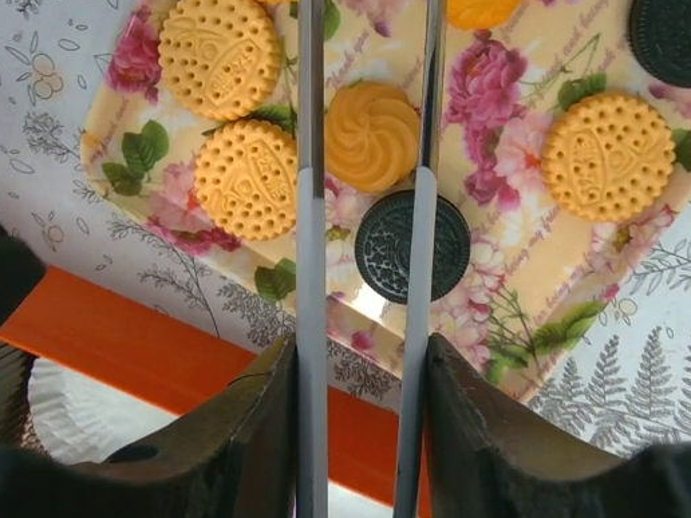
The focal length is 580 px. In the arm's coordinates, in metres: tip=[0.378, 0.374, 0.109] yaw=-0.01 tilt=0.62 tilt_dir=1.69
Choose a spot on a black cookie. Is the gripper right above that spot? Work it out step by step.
Black cookie: at (383, 248)
Going straight down, the gripper lands at: (384, 261)
Error right in the picture ≈ 0.000 m
Error up in the picture ≈ 0.005 m
Picture right, in the arm's axes = (cos(yaw), sin(yaw)) = (cos(-0.01), sin(-0.01)) = (1.000, -0.010)
Picture up, in the arm's axes = (-sin(yaw), cos(yaw)) = (0.010, 1.000)
Move = error right × picture right + error up × picture up = 0.000 × (1.000, -0.010) + 0.005 × (0.010, 1.000) = (0.000, 0.005) m
Goal = tip + move = (0.378, 0.374) + (0.000, 0.005) = (0.378, 0.379) m
Length of the move = √(0.000² + 0.005²) = 0.005 m
Lined up (within 0.02 m)? 0.005 < 0.02, so yes
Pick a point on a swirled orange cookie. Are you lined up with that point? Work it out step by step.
Swirled orange cookie: at (371, 137)
Going straight down, the gripper lands at: (384, 261)
Error right in the picture ≈ -0.004 m
Error up in the picture ≈ 0.049 m
Picture right, in the arm's axes = (cos(yaw), sin(yaw)) = (cos(-0.01), sin(-0.01)) = (1.000, -0.010)
Picture up, in the arm's axes = (-sin(yaw), cos(yaw)) = (0.010, 1.000)
Move = error right × picture right + error up × picture up = -0.004 × (1.000, -0.010) + 0.049 × (0.010, 1.000) = (-0.004, 0.049) m
Goal = tip + move = (0.378, 0.374) + (-0.004, 0.049) = (0.374, 0.423) m
Length of the move = √((-0.004)² + 0.049²) = 0.049 m
Lined up (within 0.02 m)? 0.049 ≥ 0.02, so no
